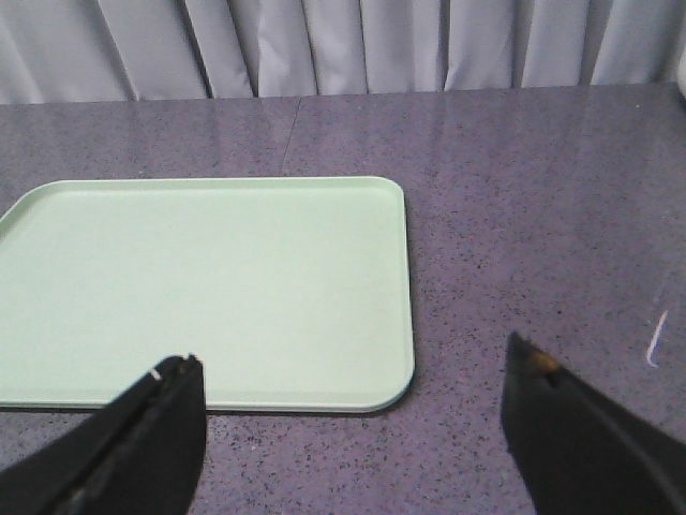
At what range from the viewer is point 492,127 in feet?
2.037

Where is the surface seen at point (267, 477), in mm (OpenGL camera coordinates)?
(-41, -131, -300)

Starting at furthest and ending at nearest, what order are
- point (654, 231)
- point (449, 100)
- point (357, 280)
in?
point (449, 100), point (654, 231), point (357, 280)

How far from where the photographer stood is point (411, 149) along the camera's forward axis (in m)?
0.589

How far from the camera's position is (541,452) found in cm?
9.6

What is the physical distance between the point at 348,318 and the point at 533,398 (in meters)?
0.293

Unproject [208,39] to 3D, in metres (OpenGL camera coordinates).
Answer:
(-0.173, 0.272, -0.703)

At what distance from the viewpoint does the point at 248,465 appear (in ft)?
1.004

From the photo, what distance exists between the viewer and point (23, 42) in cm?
71.7

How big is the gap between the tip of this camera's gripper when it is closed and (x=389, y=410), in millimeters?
225

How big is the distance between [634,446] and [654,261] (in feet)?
1.337

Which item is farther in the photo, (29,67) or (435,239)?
(29,67)

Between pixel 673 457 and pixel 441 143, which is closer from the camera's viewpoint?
pixel 673 457

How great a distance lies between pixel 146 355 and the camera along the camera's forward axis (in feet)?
1.216

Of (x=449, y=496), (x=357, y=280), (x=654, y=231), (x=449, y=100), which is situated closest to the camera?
(x=449, y=496)

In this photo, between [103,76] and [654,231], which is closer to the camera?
[654,231]

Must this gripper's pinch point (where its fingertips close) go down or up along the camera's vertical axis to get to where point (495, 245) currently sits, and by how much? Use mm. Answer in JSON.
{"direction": "up", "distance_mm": 32}

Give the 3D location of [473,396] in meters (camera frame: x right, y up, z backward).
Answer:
(0.084, -0.095, -0.334)

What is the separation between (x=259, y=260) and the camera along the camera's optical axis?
0.444 m

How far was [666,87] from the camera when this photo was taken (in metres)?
0.680

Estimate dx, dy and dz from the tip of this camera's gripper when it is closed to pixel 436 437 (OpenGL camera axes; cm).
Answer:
(5.4, -8.1, -19.7)

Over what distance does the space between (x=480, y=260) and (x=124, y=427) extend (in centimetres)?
38.3

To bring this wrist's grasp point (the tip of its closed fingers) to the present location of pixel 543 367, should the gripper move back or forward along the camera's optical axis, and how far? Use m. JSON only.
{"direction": "back", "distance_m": 0.017}

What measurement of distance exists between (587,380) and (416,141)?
1.125 feet

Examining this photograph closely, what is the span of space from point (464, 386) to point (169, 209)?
0.320 m

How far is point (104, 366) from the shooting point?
1.196ft

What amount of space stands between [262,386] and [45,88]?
2.090 ft
